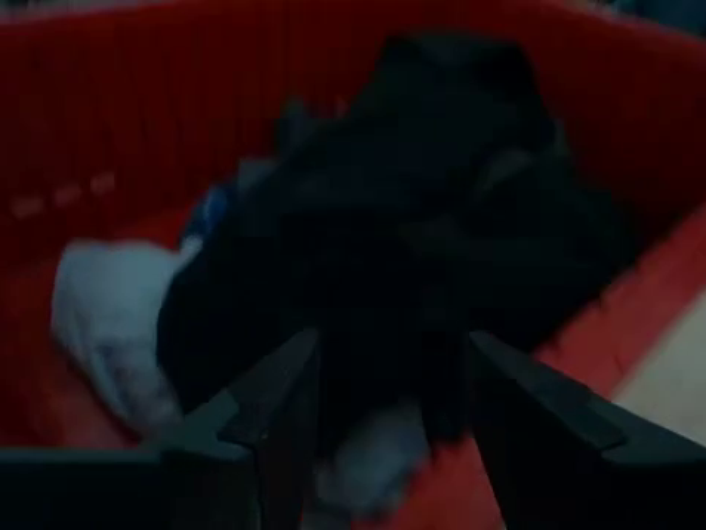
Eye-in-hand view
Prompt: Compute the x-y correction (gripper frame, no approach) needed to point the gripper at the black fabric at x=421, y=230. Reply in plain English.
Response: Move 34mm right and 30mm down.

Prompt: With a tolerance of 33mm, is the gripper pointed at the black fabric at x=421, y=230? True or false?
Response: False.

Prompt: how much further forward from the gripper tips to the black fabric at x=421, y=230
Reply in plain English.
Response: 220mm ahead.

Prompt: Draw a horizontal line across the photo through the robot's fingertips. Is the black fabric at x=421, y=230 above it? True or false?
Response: True.

